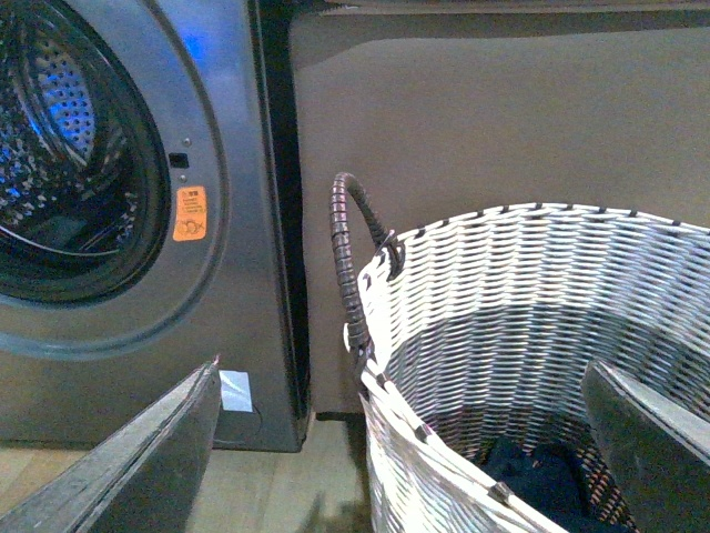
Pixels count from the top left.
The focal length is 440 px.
(1) Distance of the dark navy clothes from the lens (metres)?
Solution: 0.534
(2) what depth is the point at (591, 332) at
Report lengths in metres.
Solution: 0.515
(3) What's the depth of the point at (587, 283) in this frame (metres)?
Solution: 0.493
(4) Is it the white woven basket seen at (521, 301) or the point at (80, 42) that's farther from the camera?
Solution: white woven basket seen at (521, 301)
